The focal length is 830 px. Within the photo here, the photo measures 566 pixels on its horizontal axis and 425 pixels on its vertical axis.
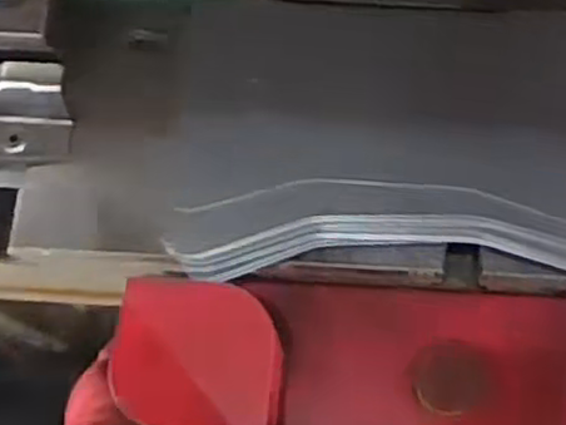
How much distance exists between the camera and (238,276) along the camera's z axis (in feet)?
2.257

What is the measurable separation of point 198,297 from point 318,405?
0.490ft

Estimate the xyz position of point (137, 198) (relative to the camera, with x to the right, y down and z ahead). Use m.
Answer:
(-0.127, -0.012, 0.756)

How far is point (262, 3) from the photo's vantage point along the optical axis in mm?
719

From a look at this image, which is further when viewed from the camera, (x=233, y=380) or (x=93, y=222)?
(x=93, y=222)

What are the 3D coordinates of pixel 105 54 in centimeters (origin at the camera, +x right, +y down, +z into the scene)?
(-15.0, -13.6, 74.2)

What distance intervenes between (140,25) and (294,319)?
284mm

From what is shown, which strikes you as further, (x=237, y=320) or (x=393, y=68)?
(x=393, y=68)

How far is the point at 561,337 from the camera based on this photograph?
68.8 centimetres

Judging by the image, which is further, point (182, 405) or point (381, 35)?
point (381, 35)

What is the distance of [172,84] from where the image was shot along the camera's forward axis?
2.440 feet

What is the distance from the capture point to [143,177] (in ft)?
2.473

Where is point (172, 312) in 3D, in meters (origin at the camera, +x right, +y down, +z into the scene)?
(-0.082, 0.076, 0.643)

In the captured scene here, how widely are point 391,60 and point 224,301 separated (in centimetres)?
24.9

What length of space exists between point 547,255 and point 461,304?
0.090m

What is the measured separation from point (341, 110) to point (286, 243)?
0.428 feet

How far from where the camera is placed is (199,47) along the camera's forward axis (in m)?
0.735

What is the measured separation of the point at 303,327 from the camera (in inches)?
27.94

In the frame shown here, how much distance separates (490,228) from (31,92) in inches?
15.94

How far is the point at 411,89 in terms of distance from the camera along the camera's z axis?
710 mm

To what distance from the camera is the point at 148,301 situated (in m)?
0.645
